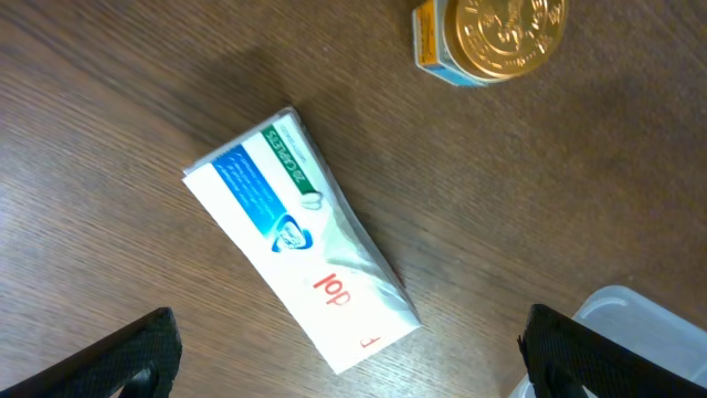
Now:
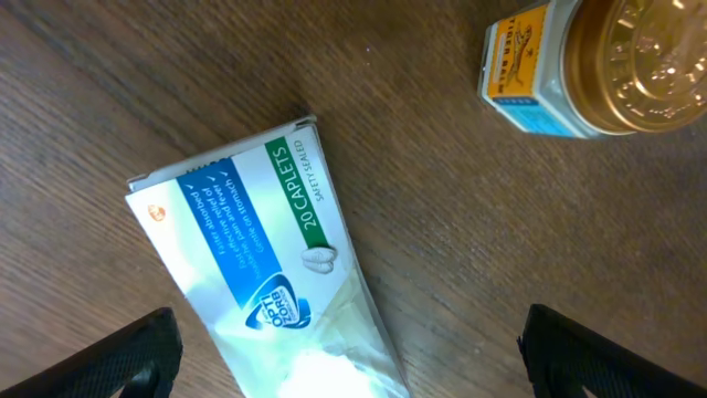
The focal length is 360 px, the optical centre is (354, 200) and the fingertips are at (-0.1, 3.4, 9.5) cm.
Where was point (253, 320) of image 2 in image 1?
[275, 247]
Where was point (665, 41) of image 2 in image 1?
[503, 14]
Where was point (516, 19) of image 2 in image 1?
[422, 8]
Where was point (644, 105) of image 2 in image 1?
[501, 60]
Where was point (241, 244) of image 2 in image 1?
[258, 198]
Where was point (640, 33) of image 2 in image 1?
[483, 14]
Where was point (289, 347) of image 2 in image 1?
[303, 262]
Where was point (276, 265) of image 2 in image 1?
[283, 209]
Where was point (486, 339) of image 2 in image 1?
[464, 251]
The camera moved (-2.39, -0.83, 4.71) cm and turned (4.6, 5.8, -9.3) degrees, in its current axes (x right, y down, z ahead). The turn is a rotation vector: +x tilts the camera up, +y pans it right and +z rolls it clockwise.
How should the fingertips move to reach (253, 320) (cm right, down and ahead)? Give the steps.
Match in image 1: (275, 247)
Lens distortion: small
Corrected for the turn = (275, 247) rotated by (-4.6, -5.8, 9.3) degrees = (225, 261)
Disparity in y = 261 - 320 = -59 px
Pixels from centre = 261 - 200 = 61 px
Depth = (focal length * move down - pixels from centre * move ahead) / disparity = (360 * (-0.83) - 61 * 4.71) / (-59) = (-298.8 - 287.31) / (-59) = -586.11 / (-59) = 9.9 cm
Right of the camera = (x - centre x) * depth / focal length = (253 - 354) * 9.9 / 360 = -2.8 cm
Down from the camera = (y - centre y) * depth / focal length = (320 - 200) * 9.9 / 360 = 3.3 cm
Offset = (right, down, depth) - fingertips = (-2.8, 3.3, 9.9) - (-0.1, 3.4, 9.5) = (-2.7, -0.1, 0.4) cm
Would the fingertips close on that exact spot? maybe
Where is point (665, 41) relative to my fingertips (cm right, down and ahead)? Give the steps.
Match in image 1: (503, 14)
Lens distortion: small
Corrected for the turn = (503, 14) rotated by (-4.6, -5.8, 9.3) degrees = (481, 77)
Disparity in x = 481 - 665 = -184 px
Pixels from centre = 481 - 354 = 127 px
Depth = (focal length * move right - pixels from centre * move ahead) / disparity = (360 * (-2.39) - 127 * 4.71) / (-184) = (-860.4 - 598.17) / (-184) = -1458.57 / (-184) = 7.9 cm
Right of the camera = (x - centre x) * depth / focal length = (665 - 354) * 7.9 / 360 = 6.8 cm
Down from the camera = (y - centre y) * depth / focal length = (41 - 200) * 7.9 / 360 = -3.5 cm
Offset = (right, down, depth) - fingertips = (6.8, -3.5, 7.9) - (-0.1, 3.4, 9.5) = (6.9, -6.9, -1.6) cm
Would the fingertips close on that exact spot? no
